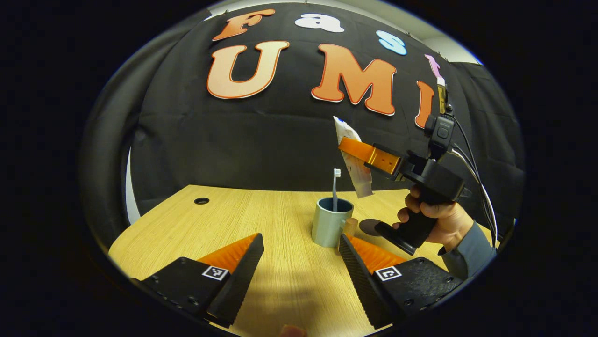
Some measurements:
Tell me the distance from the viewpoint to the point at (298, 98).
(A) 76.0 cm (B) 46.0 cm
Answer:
B
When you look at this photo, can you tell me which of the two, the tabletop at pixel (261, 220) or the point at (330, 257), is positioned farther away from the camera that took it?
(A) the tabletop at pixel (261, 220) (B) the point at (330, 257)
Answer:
A
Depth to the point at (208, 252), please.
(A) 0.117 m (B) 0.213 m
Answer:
B
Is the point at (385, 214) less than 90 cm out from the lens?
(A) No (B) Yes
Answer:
B
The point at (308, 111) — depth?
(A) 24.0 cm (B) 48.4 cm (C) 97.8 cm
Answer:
B
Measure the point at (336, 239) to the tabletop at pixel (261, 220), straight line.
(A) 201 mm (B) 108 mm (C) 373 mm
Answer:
A
